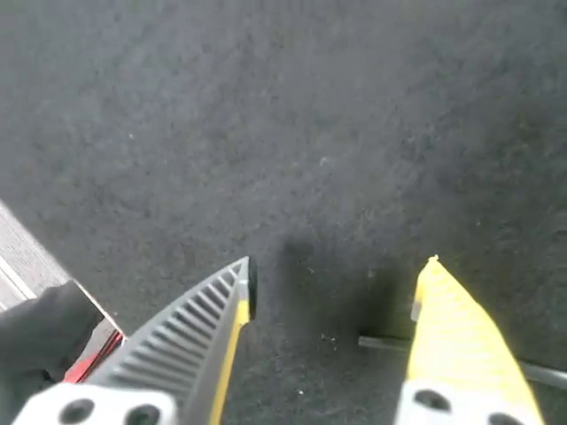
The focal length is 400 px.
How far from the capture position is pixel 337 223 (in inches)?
5.66

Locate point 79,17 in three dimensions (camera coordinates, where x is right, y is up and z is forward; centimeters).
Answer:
(-6.3, 6.2, 13.1)

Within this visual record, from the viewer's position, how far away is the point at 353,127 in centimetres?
13.3

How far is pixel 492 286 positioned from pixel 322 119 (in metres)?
0.084

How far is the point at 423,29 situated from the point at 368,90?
0.023 m

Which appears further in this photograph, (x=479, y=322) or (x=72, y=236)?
(x=72, y=236)

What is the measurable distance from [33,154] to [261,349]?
0.114 meters

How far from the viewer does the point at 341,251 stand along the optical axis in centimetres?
14.7

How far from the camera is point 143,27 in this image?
13.0cm

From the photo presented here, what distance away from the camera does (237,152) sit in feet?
0.457

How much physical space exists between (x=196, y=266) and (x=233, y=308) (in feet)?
0.167

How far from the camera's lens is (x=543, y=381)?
15.0 cm

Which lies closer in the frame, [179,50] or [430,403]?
[430,403]

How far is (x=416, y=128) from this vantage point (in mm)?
131

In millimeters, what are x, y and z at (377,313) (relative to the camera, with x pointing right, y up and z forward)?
(39, -40, 153)

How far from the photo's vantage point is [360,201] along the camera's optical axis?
5.52 inches

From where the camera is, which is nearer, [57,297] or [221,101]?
[221,101]
